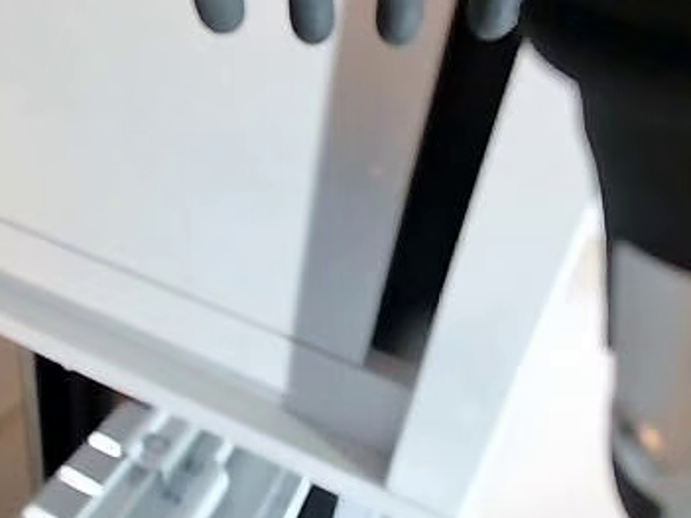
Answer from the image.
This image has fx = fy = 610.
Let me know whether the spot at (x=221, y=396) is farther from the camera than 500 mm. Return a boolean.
False
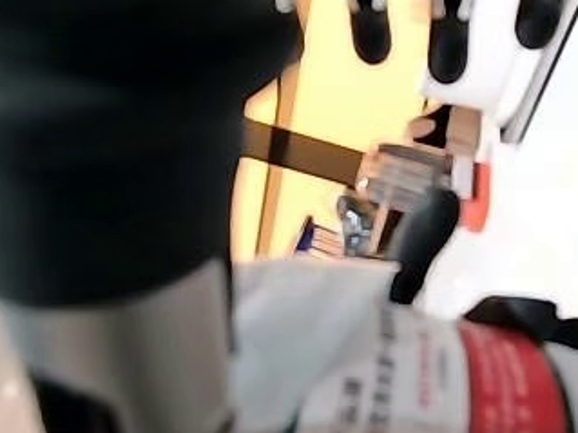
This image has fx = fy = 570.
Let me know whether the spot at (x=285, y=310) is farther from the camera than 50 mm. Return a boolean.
True
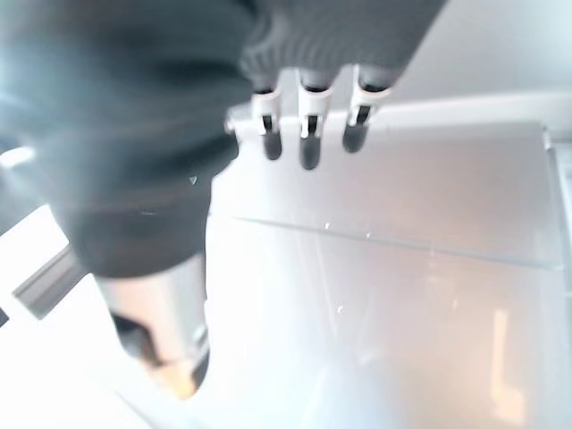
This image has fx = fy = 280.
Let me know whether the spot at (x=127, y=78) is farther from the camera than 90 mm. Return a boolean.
False
